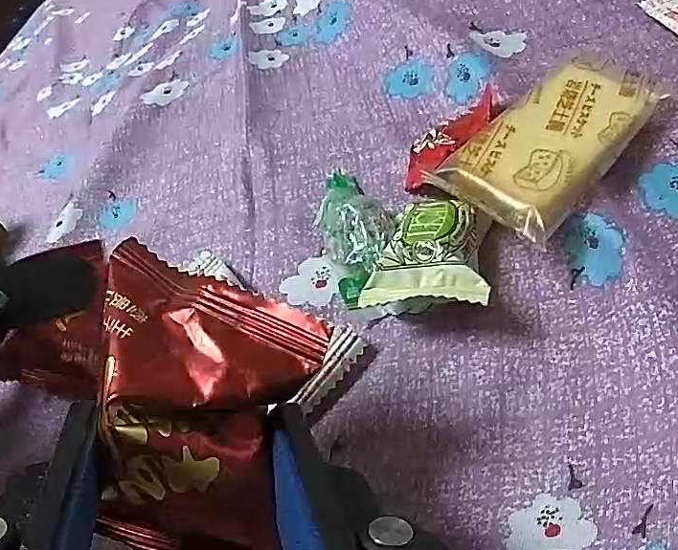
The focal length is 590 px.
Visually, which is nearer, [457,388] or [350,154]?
[457,388]

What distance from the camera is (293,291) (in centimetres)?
19.2

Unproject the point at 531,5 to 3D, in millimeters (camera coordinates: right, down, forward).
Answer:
(92, -116, 234)

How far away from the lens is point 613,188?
0.544ft

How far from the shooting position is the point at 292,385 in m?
0.115

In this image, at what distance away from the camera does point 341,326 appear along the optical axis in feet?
0.575

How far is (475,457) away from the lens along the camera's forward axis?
0.448 ft

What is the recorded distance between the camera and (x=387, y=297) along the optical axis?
0.149m

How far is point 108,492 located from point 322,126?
17.4cm

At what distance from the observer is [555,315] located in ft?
0.497

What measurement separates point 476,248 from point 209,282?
0.076 m

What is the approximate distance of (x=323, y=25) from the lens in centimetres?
28.1

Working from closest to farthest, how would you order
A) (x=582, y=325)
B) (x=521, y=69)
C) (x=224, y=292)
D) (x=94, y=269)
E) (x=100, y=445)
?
1. (x=100, y=445)
2. (x=224, y=292)
3. (x=582, y=325)
4. (x=94, y=269)
5. (x=521, y=69)

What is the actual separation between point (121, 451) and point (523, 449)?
0.302ft

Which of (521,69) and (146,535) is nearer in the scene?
(146,535)

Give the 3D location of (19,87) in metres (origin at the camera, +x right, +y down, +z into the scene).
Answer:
(-0.276, -0.170, 0.447)

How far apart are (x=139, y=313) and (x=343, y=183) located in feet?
0.366

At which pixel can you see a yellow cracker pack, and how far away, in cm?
(544,150), 16.0 cm
